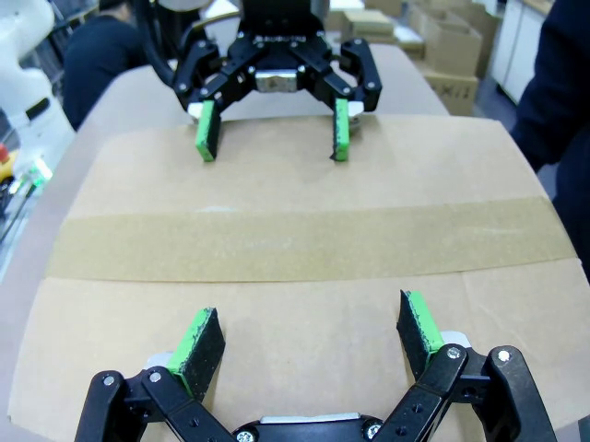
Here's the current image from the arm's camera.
The camera sees the surface at [455, 83] at a depth of 64.5 inches.
Looking at the surface at [513, 56] and the surface at [414, 258], the one further back is the surface at [513, 56].
distance from the surface at [188, 419] to the surface at [117, 229] is roughly 5.9 inches
Depth-wise, of the surface at [283, 97] and the surface at [117, 229], the nearer is the surface at [117, 229].
The image puts the surface at [311, 69] at a depth of 8.7 inches.
From the lens, the surface at [188, 419] is about 2.9 inches away.
As the crow flies, the surface at [311, 69] to the surface at [455, 83] is 71.9 inches.
Going straight from the surface at [513, 56] to the surface at [414, 258] covers 101.3 inches.
